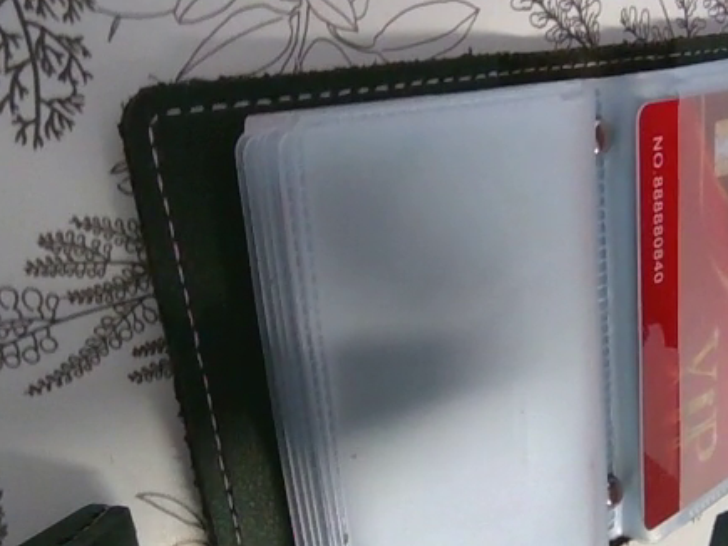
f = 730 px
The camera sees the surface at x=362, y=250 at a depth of 0.097 meters.
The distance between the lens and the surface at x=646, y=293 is 0.130 meters.
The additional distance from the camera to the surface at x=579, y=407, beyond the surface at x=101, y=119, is 0.035 meters.
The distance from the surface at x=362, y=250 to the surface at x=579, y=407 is 0.055 meters.
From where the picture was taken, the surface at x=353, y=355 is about 0.099 meters away.
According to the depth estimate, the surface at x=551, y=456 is 0.123 meters from the camera.
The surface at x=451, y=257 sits 0.105 meters from the camera.
